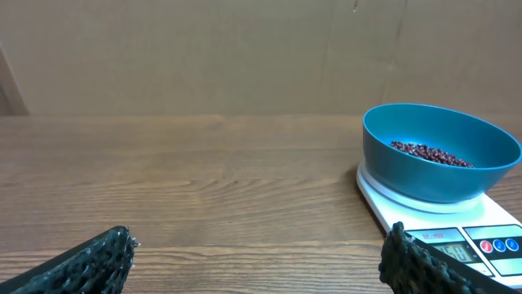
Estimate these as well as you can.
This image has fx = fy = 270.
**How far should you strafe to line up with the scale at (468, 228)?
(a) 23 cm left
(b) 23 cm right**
(b)

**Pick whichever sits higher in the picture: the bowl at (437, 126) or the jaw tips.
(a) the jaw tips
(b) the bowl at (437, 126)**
(b)

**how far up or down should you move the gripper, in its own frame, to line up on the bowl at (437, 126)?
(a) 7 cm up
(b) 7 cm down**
(b)

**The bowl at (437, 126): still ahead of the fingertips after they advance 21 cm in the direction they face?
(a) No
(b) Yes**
(b)

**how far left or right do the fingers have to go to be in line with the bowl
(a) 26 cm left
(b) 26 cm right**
(b)

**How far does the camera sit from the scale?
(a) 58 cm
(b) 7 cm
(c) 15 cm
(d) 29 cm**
(d)

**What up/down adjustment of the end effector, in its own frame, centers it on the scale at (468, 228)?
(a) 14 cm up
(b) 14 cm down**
(b)

